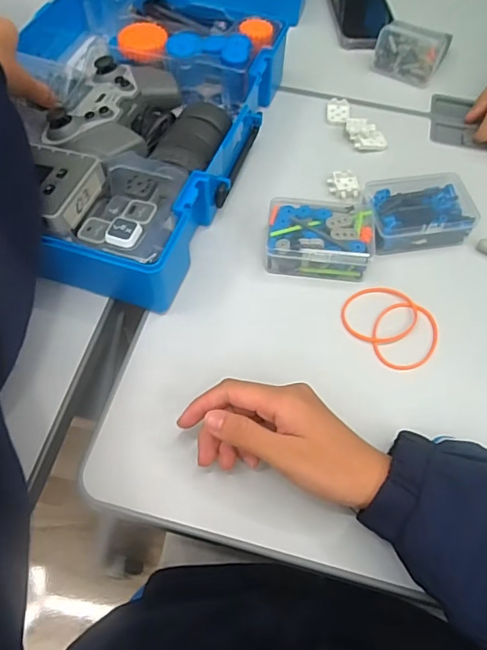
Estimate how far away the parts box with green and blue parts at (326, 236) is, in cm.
45.2
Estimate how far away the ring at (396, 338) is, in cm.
41.8
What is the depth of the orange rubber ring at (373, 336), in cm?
42.8
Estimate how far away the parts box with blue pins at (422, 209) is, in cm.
46.7
